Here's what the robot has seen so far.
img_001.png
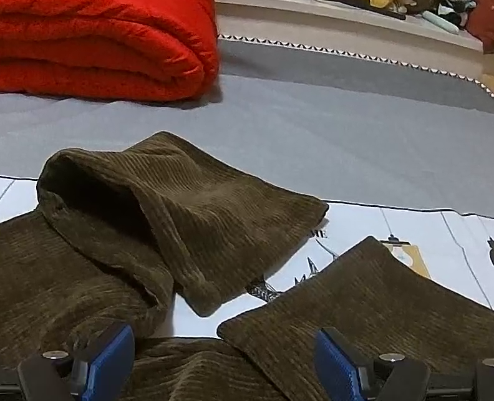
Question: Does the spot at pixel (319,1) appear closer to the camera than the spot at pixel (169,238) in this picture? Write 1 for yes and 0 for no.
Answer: 0

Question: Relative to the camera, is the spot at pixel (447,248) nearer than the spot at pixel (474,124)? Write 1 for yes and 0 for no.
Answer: 1

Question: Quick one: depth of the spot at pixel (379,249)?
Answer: The camera is 519 mm from the spot at pixel (379,249).

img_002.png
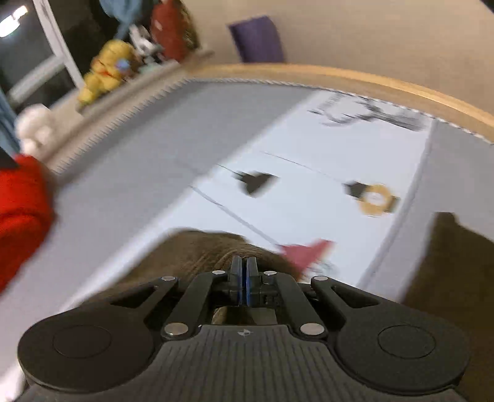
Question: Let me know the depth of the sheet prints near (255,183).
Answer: Close to 379 mm.

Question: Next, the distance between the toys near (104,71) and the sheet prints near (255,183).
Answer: About 1159 mm, straight-line.

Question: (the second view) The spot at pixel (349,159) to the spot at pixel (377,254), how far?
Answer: Somewhere around 183 mm.

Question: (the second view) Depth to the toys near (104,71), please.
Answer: Approximately 887 mm.

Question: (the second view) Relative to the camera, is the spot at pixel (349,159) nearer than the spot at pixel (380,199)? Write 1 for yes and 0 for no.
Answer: 0

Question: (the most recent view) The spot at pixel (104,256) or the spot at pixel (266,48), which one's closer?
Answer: It looks like the spot at pixel (104,256) is nearer.

